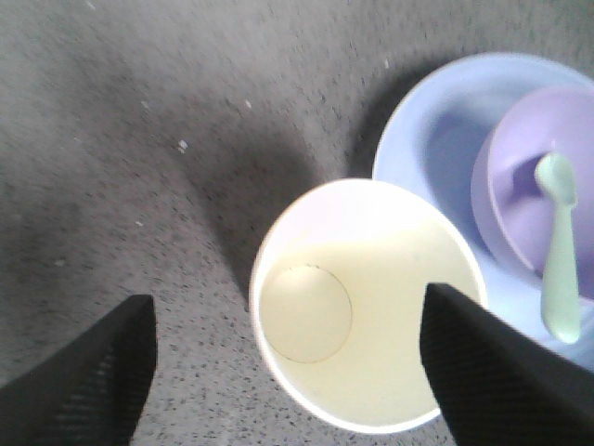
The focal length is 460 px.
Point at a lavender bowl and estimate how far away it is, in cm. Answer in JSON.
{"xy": [551, 120], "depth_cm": 30.4}
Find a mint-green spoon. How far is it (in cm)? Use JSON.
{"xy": [553, 174], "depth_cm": 31.7}
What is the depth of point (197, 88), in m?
0.313
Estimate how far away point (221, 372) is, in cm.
26.9
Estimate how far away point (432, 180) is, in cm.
30.6
